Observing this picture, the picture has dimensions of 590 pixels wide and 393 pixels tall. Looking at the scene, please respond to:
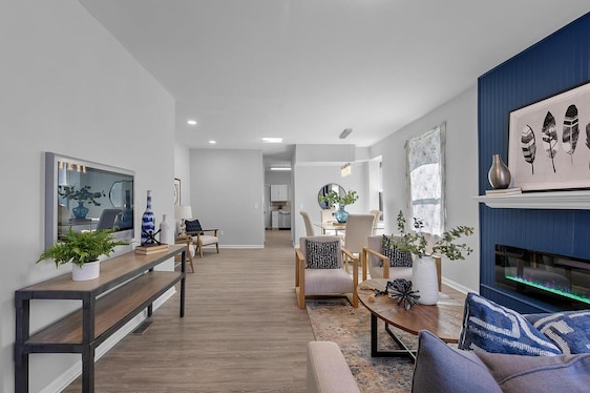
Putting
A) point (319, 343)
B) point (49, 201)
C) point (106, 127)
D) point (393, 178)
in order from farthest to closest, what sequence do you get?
point (393, 178) → point (106, 127) → point (49, 201) → point (319, 343)

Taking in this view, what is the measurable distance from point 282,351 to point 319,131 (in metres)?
4.48

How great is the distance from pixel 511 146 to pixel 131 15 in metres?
3.71

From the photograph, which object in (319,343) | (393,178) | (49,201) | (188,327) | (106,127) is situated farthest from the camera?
(393,178)

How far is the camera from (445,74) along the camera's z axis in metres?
3.41

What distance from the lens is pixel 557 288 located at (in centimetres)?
267

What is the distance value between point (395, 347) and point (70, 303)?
2.51 m

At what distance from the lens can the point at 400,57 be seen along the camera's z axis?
2.96 metres

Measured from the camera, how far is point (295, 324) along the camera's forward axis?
3002 mm

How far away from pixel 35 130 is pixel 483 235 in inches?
170

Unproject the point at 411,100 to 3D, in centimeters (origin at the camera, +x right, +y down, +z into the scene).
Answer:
(167, -139, 429)

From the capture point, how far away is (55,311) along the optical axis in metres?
1.80

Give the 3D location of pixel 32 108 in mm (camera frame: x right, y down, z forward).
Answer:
(-1522, -506, 1619)

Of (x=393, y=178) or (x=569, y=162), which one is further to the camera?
(x=393, y=178)

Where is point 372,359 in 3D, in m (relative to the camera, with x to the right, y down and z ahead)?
(0.60, 1.29, 2.34)

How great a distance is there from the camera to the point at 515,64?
307 cm

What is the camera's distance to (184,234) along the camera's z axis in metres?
6.09

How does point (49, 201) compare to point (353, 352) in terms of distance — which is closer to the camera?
point (49, 201)

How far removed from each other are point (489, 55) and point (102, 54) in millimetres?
3600

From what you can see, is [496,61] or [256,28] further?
[496,61]

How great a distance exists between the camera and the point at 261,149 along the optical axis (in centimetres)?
784

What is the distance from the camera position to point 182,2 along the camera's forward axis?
2.05 metres

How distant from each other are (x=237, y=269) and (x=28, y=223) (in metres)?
4.00
